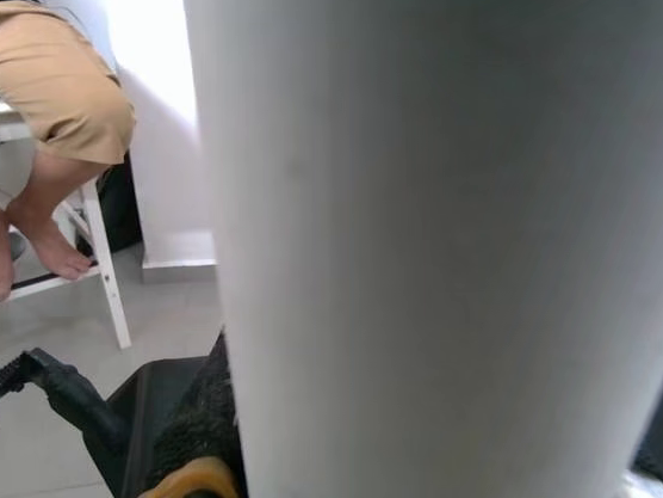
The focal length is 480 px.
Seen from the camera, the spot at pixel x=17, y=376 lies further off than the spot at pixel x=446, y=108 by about 23.4cm.
